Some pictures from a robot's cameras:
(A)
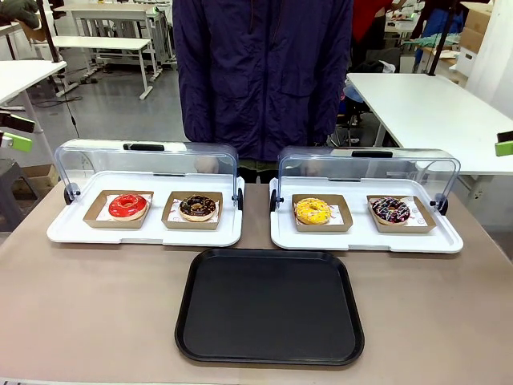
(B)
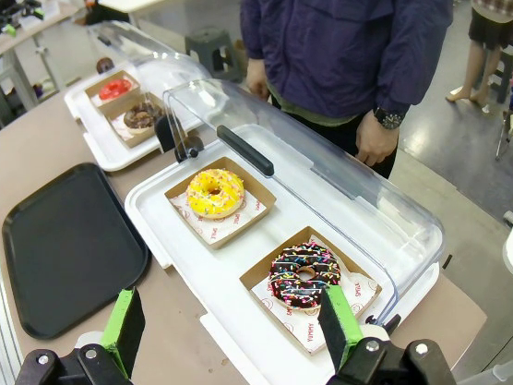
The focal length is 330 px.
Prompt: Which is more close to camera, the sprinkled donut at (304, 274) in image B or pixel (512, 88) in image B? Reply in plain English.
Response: It looks like the sprinkled donut at (304, 274) in image B is nearer.

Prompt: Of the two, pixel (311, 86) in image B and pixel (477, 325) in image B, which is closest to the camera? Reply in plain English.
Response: Pixel (477, 325) in image B is closest.

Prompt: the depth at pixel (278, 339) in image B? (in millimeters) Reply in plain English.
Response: Estimated at 400 mm.

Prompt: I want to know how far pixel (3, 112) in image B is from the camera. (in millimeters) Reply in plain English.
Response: It's 2023 mm away.

